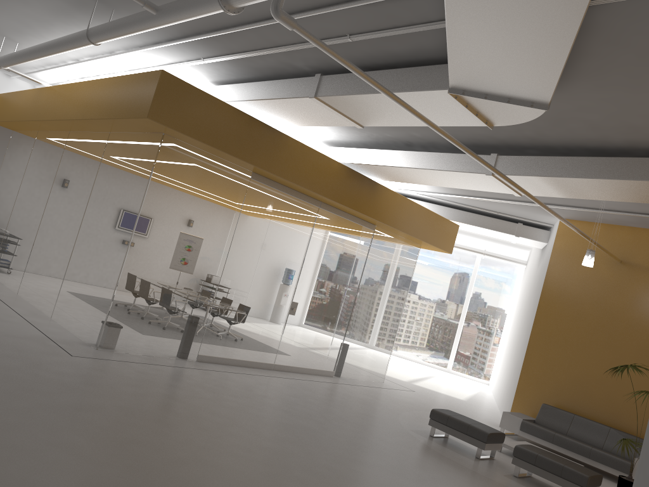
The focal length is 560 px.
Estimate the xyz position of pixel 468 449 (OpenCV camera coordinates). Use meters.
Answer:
(2.19, 3.12, 8.54)

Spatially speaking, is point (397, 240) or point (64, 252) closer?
point (64, 252)

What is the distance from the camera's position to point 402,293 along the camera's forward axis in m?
12.9

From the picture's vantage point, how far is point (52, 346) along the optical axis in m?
7.54

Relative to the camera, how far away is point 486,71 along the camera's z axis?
521 cm

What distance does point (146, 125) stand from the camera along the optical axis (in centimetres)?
809

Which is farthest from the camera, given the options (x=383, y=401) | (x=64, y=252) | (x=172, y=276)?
(x=383, y=401)

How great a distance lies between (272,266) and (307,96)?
3614 millimetres

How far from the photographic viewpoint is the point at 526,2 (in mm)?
3965

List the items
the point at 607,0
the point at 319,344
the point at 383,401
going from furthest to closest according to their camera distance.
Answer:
the point at 319,344
the point at 383,401
the point at 607,0

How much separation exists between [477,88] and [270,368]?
21.9ft

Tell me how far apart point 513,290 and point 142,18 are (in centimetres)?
1647

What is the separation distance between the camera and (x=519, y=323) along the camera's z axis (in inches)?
573

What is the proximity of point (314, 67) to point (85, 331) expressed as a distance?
509 centimetres

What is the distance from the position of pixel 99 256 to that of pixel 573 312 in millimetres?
8901

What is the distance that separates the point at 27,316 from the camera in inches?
355

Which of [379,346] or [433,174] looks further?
[379,346]

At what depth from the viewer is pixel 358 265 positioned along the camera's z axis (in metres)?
11.7

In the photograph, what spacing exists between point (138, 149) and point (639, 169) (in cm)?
698

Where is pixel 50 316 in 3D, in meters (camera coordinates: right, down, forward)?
(-4.59, 1.21, 9.41)

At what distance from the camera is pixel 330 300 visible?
11.3 m

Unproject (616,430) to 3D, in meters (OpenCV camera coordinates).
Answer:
(5.14, 3.29, 9.90)

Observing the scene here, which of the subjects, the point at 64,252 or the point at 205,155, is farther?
the point at 64,252
